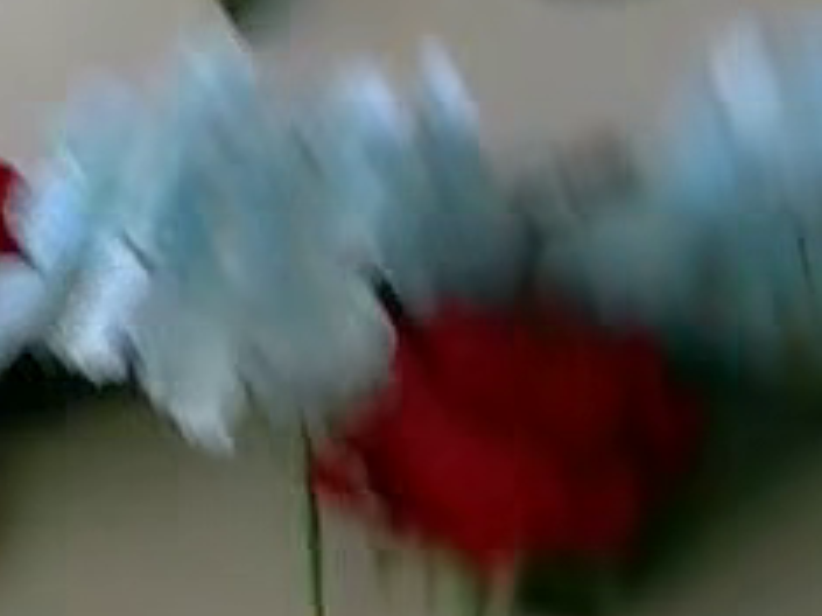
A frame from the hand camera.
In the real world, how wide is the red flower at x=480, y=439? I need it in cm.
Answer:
approximately 6.1cm
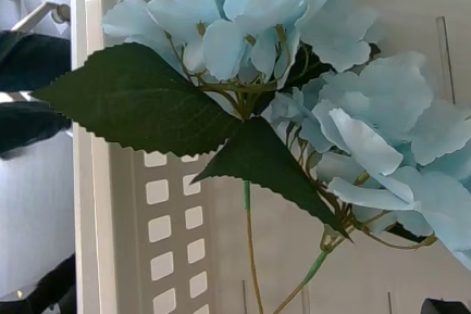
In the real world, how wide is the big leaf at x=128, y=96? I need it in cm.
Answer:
approximately 5.1cm
